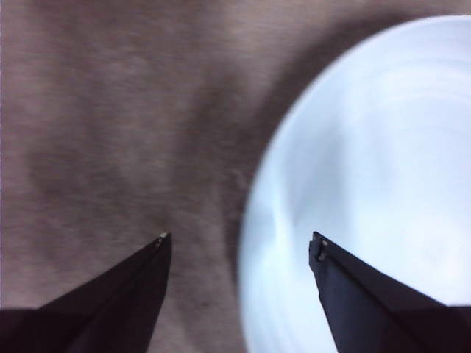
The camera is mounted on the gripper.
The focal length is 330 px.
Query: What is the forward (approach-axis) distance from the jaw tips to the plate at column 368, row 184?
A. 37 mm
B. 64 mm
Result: A.
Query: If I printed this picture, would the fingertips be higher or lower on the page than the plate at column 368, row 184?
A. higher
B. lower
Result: B.
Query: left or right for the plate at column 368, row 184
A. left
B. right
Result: B.
